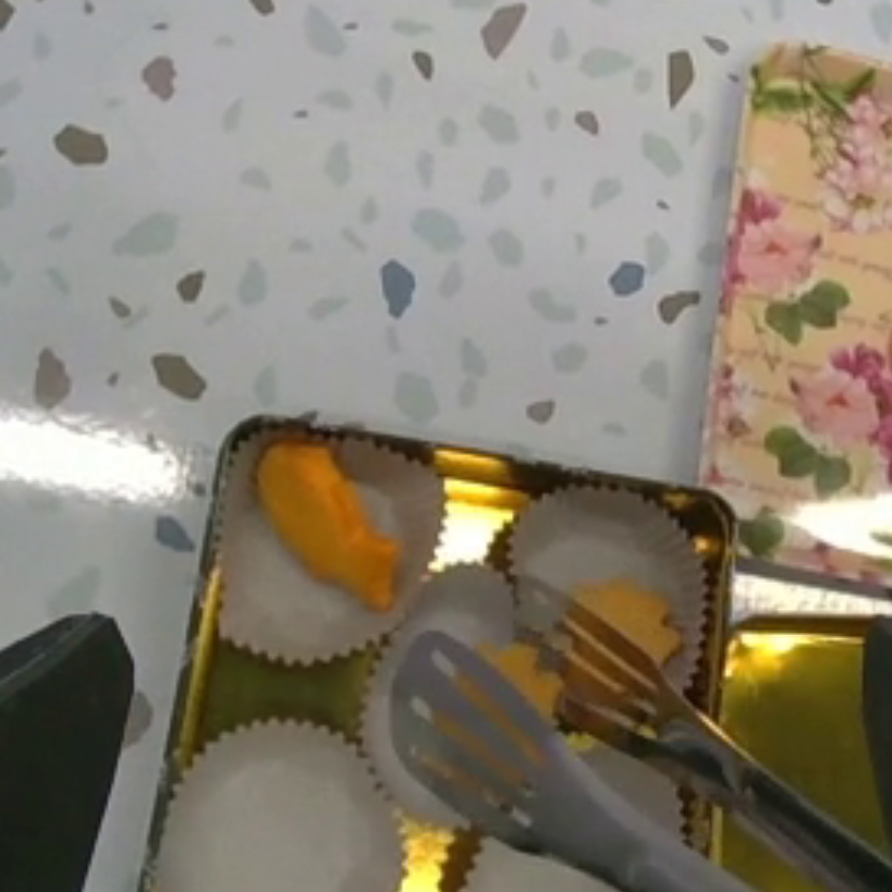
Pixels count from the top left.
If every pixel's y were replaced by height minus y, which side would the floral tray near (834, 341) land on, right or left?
Right
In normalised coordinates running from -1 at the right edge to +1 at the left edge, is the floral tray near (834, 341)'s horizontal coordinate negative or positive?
Negative
